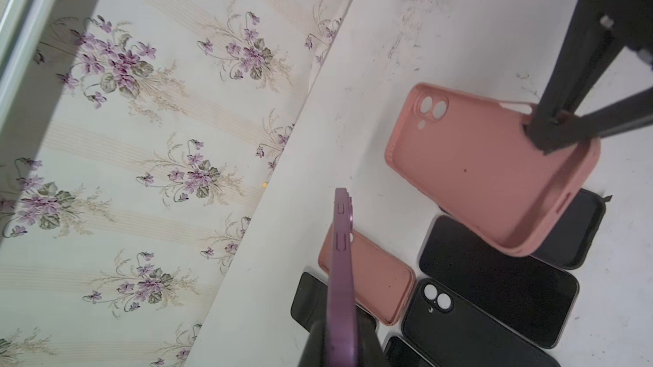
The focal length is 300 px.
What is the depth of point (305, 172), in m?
0.546
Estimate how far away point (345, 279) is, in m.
0.096
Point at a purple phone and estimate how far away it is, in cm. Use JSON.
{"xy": [342, 327], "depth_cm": 8.1}
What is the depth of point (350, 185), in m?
0.474
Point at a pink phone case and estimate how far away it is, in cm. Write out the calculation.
Position in the image: (468, 157)
Opposite edges: (392, 133), (569, 203)
Size in pixels = √((569 − 392)² + (203 − 133)²) = 190 px
Actual size ≈ 14.1 cm
Depth = focal length × actual size / size in pixels = 300 × 14.1 / 190 = 22.3 cm
